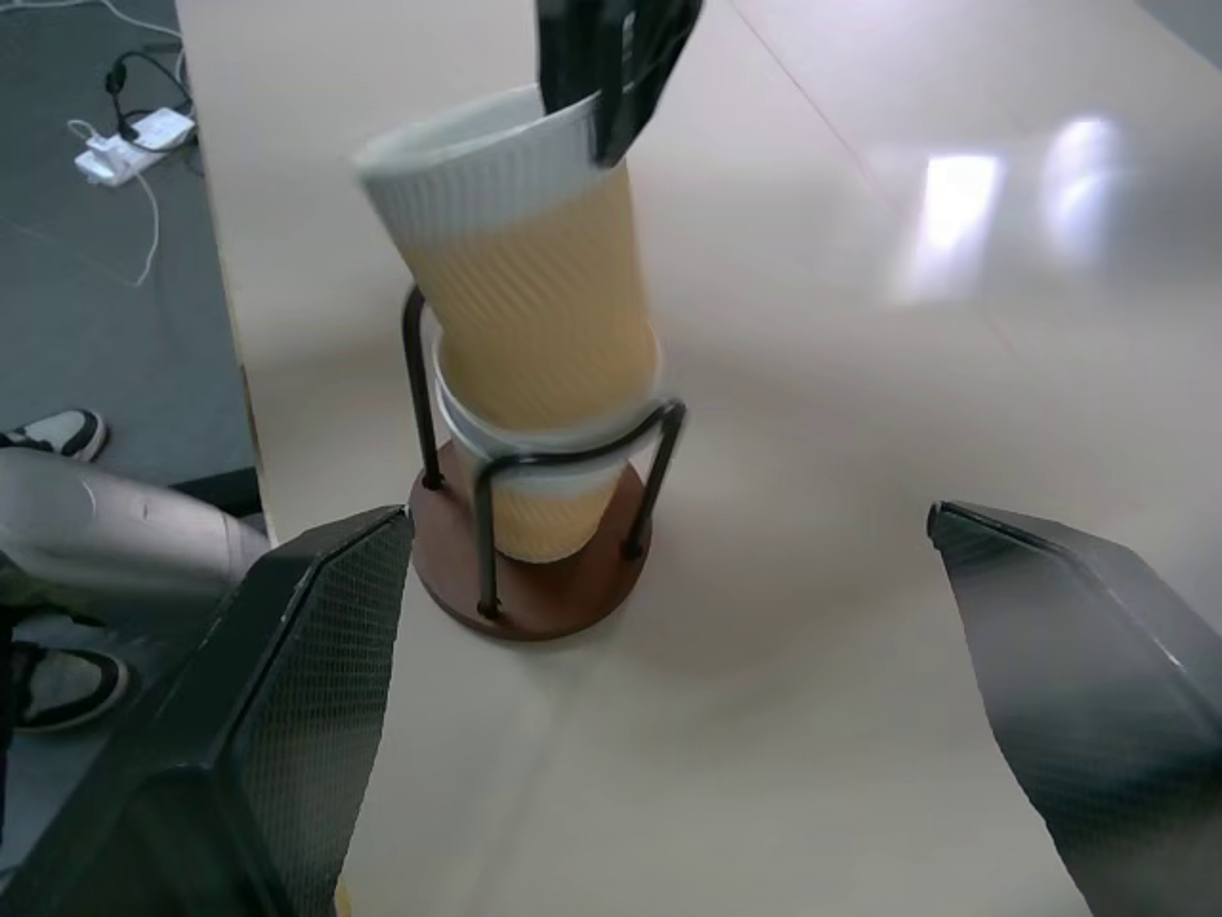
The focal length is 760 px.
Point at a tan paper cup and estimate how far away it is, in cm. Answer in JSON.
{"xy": [510, 230], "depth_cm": 17.0}
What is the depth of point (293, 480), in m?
0.329
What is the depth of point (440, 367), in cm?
22.4
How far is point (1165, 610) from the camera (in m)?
0.068
